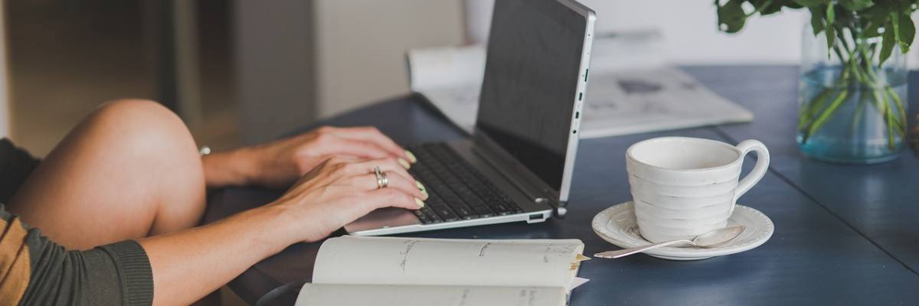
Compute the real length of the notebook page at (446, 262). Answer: 0.21 metres
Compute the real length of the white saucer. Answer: 0.15 metres
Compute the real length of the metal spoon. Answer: 0.12 metres
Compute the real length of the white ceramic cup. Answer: 0.12 metres
